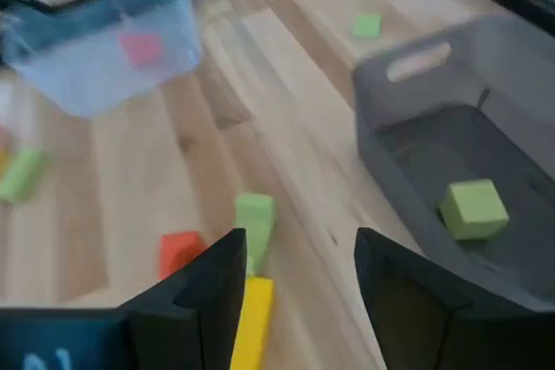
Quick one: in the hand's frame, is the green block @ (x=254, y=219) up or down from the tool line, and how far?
down by 0.060 m
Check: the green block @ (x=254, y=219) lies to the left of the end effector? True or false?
true
